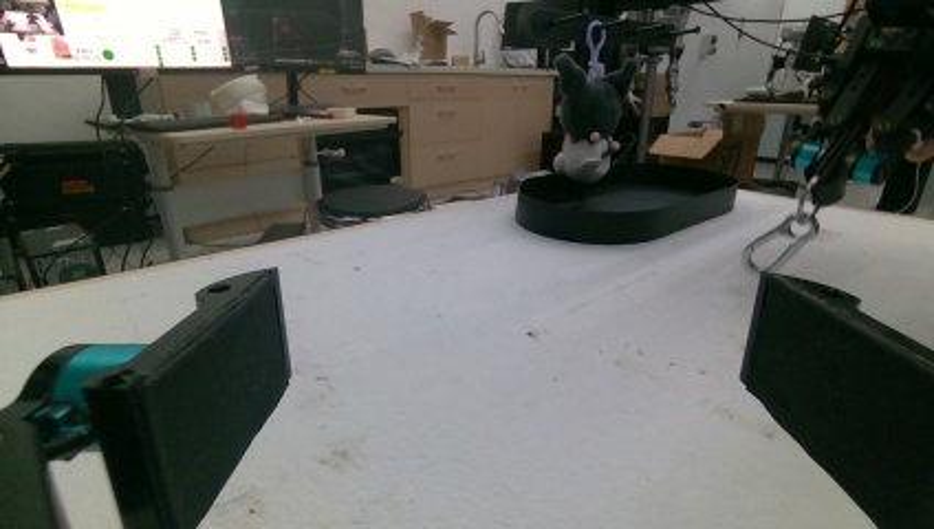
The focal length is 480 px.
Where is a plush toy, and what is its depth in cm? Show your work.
Pixel: (591, 95)
Edge pixels: (581, 181), (593, 81)
Apparent size = √((593 − 581)² + (181 − 81)²) = 101 px
Real size ≈ 10.7 cm
Distance from the camera = focal length × real size / apparent size = 480 × 10.7 / 101 = 50.9 cm
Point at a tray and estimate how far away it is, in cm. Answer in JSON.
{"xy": [624, 197], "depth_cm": 58.5}
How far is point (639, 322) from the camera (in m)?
0.287
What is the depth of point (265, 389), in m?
0.081
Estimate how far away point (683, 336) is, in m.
0.272
